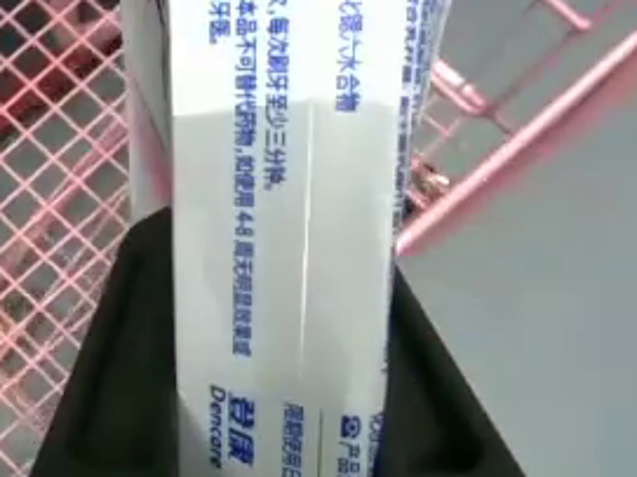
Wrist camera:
By my estimate, the spot at (633, 391) is 112.3cm from the camera.
The camera is separated from the spot at (551, 442) by 108.8cm.
The spot at (544, 355) sits 110.8cm from the camera.
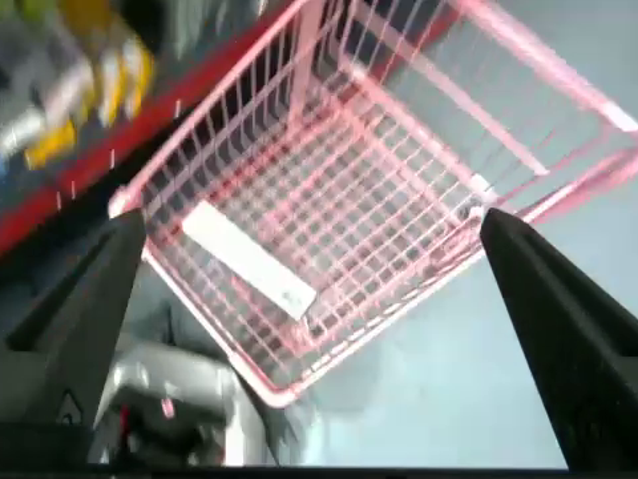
By my estimate, the spot at (20, 72) is 69.6cm from the camera.
The camera is separated from the spot at (507, 390) by 107.3cm.
The spot at (447, 409) sits 106.7cm from the camera.
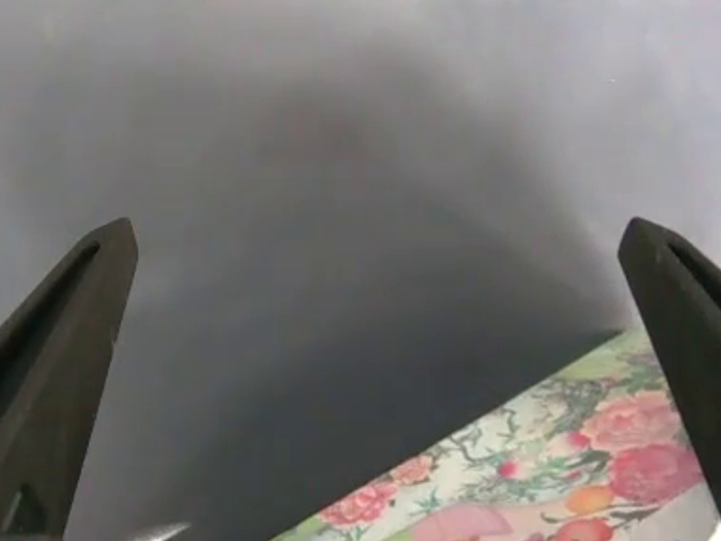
By my estimate, the spot at (106, 483) is 15.2cm from the camera.
The camera is separated from the spot at (171, 405) by 15.4cm.
The spot at (40, 114) sits 14.5cm from the camera.
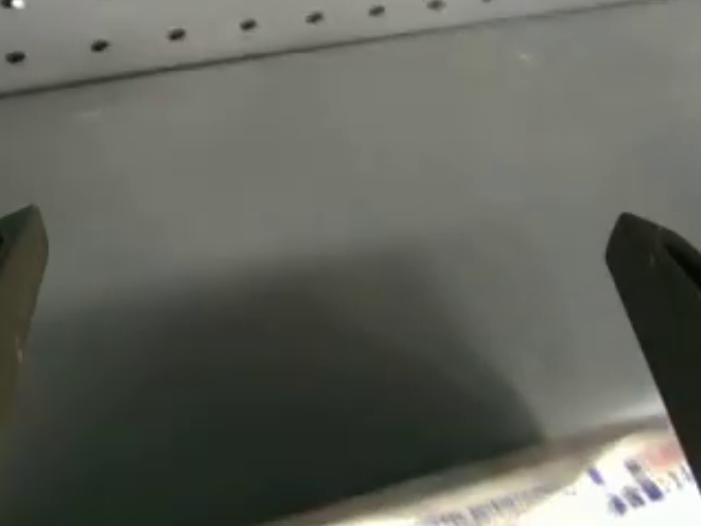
By my estimate, the spot at (330, 7) is 26.1cm from the camera.
The camera is separated from the spot at (116, 239) by 21.1cm.
The spot at (458, 363) sits 22.8cm from the camera.
